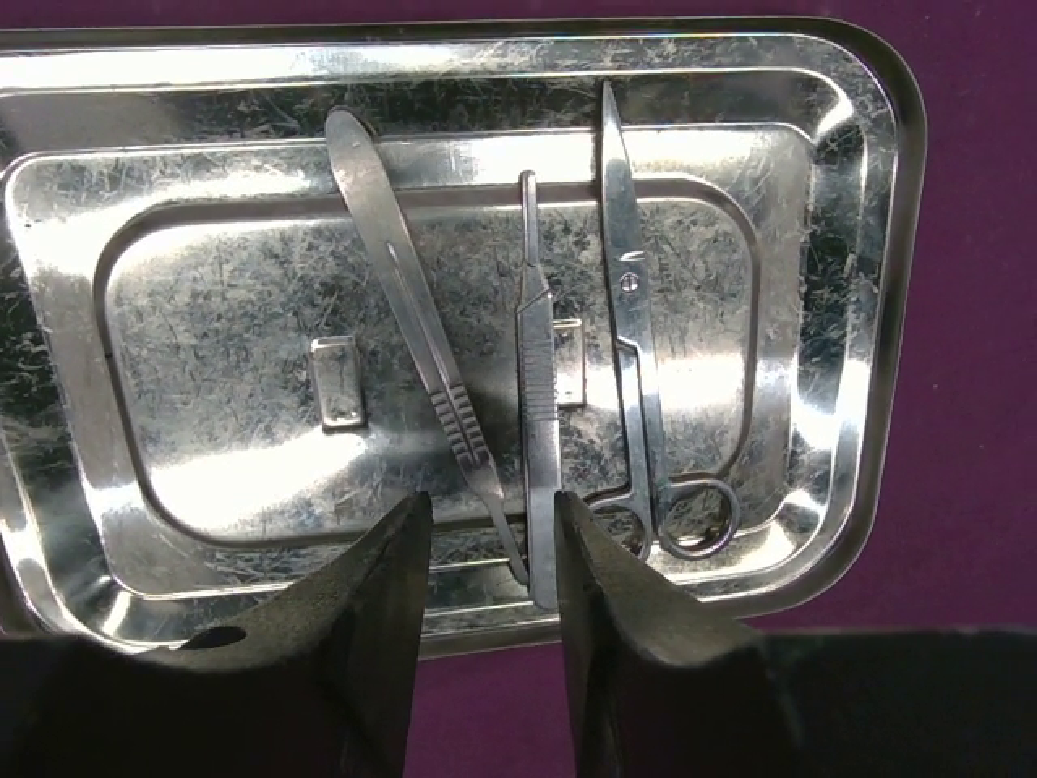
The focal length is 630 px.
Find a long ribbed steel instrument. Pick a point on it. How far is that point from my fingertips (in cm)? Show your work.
Where the fingertips would meet: pixel (494, 498), depth ~ 14.8 cm
Long ribbed steel instrument: pixel (358, 169), depth ~ 15.1 cm
Ahead = object depth - fingertip depth = 15.1 - 14.8 = 0.3 cm
Right of the fingertips ~ -3.3 cm
Down from the fingertips ~ -7.8 cm
Straight-line distance = sqrt(ahead**2 + right**2 + down**2) = sqrt(0.3**2 + (-3.3)**2 + (-7.8)**2) = 8.5 cm
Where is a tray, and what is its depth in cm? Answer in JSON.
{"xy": [217, 412], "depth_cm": 16.4}
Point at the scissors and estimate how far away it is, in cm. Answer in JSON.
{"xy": [650, 495], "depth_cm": 18.6}
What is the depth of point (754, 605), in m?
0.199
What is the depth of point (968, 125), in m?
0.169
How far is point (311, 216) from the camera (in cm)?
15.3
